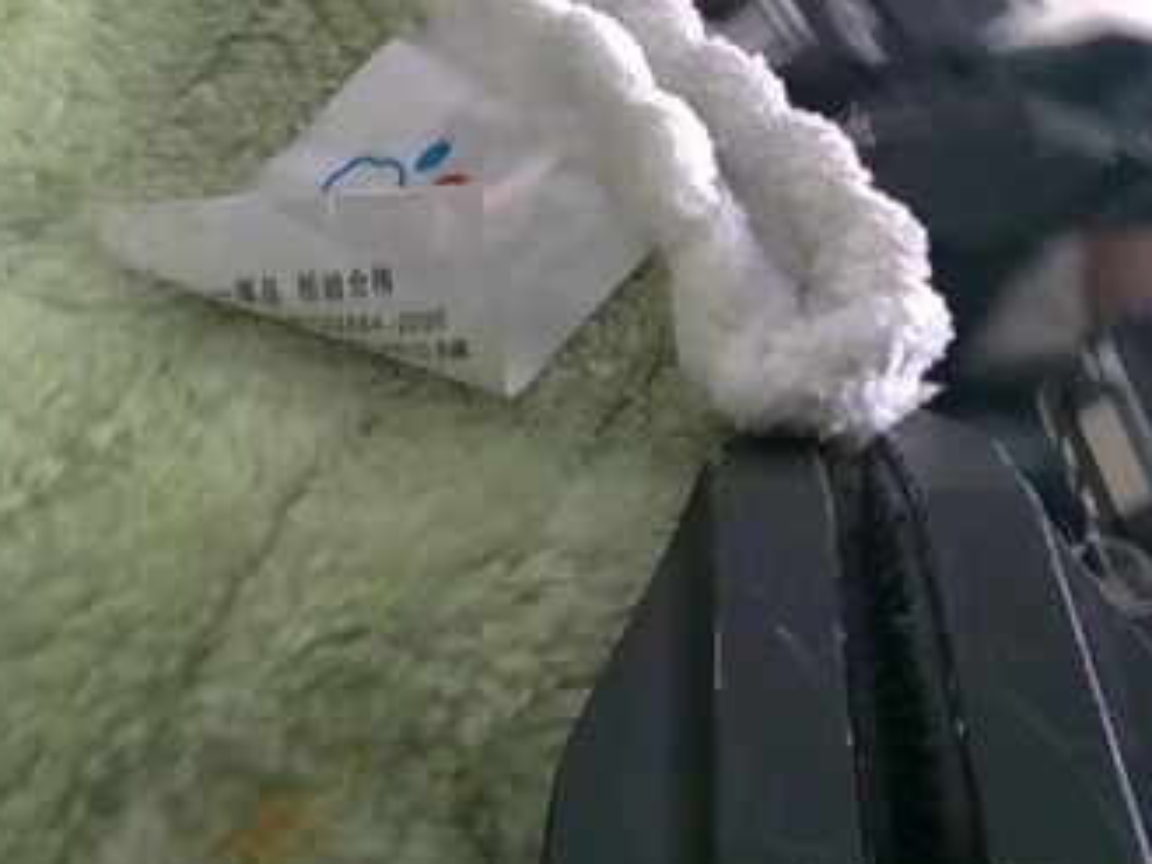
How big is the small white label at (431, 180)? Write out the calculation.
Actual span ≈ 2.4 cm
Edge pixels: (299, 327), (503, 102)
Span in the image = √((503 − 299)² + (327 − 102)²) = 304 px
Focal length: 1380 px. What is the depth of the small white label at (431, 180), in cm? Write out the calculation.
Distance from the camera = focal length × actual span / span in the image = 1380 × 2.4 / 304 = 10.9 cm
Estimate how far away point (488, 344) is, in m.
0.10
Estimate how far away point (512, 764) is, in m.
0.09
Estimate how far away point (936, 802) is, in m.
0.07
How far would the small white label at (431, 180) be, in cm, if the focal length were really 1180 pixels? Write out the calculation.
Distance from the camera = focal length × actual span / span in the image = 1180 × 2.4 / 304 = 9.3 cm
